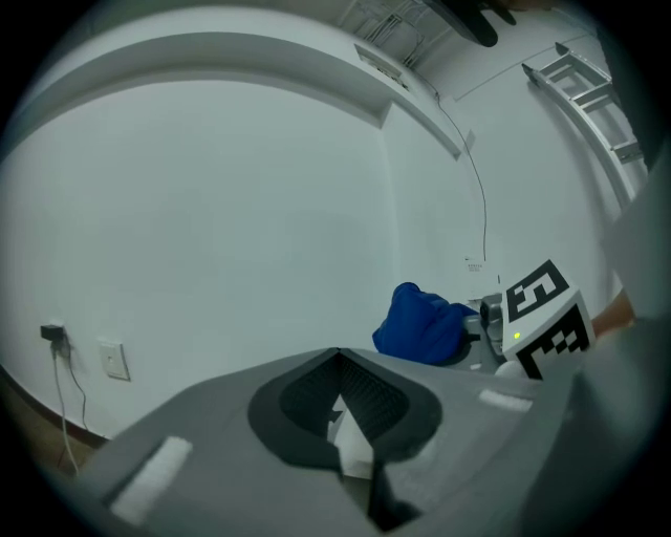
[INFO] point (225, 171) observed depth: 32.6 centimetres
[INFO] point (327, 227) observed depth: 44.7 centimetres
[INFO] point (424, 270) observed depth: 50.2 centimetres
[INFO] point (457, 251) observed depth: 61.9 centimetres
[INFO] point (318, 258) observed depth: 42.2 centimetres
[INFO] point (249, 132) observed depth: 35.7 centimetres
